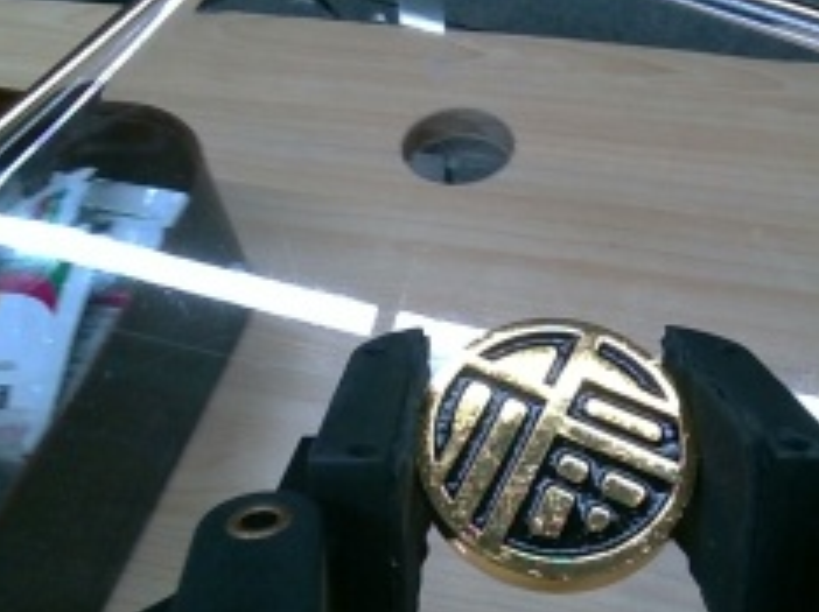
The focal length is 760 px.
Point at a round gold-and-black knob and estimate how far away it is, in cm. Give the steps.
Position in the image: (554, 438)
Edges: (528, 324), (580, 588)
Apparent size = √((580 - 528)² + (588 - 324)²) = 269 px
Real size ≈ 3.1 cm
Distance = focal length × real size / apparent size = 760 × 3.1 / 269 = 8.8 cm
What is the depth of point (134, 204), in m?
0.263
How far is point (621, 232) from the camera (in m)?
0.305
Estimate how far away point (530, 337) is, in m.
0.093
